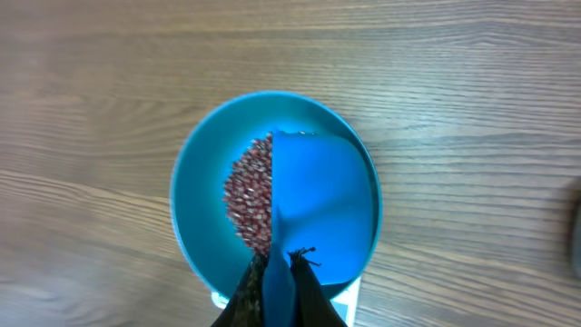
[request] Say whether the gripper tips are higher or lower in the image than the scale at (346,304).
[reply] higher
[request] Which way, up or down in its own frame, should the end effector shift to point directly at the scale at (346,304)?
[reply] down
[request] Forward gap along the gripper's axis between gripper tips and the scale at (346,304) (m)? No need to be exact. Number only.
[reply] 0.13
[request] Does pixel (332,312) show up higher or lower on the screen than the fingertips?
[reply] lower
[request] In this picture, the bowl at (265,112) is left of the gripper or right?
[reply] left
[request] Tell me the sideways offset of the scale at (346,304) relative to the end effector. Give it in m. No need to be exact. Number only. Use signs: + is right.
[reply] 0.06
